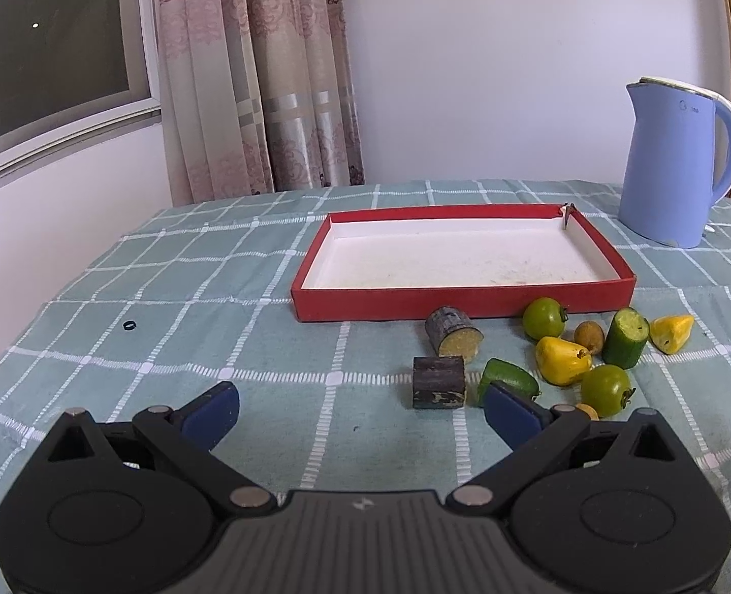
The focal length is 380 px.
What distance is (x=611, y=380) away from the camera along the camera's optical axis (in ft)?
0.672

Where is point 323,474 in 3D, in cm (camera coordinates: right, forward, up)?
(-2.5, 20.8, -10.6)

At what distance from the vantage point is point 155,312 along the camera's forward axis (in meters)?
0.378

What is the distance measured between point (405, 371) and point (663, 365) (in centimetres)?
22.0

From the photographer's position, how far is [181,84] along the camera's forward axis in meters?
0.736

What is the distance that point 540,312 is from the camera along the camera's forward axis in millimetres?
275

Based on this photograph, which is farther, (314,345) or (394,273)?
(394,273)

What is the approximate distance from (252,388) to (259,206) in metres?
0.448

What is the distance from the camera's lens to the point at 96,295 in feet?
1.391

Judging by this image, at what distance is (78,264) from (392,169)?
1.089 meters

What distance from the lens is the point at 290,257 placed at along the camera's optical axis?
0.453 meters

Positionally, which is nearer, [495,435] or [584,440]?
[584,440]

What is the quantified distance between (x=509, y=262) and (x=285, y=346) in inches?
9.87

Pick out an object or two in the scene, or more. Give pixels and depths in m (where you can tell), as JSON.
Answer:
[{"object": "yellow pear", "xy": [563, 360], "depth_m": 0.238}, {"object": "cucumber stub", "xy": [627, 337], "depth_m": 0.232}, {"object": "empty red tray", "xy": [462, 306]}, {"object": "yellow wedge", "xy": [672, 333], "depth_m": 0.238}, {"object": "small black ring", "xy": [129, 324]}, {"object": "blue kettle", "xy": [680, 164]}]

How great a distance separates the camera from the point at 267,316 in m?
0.353

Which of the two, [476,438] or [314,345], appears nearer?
[476,438]

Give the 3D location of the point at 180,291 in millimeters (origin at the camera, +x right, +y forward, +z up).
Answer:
(-217, 410, 6)

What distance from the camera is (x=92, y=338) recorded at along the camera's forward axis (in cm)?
34.4
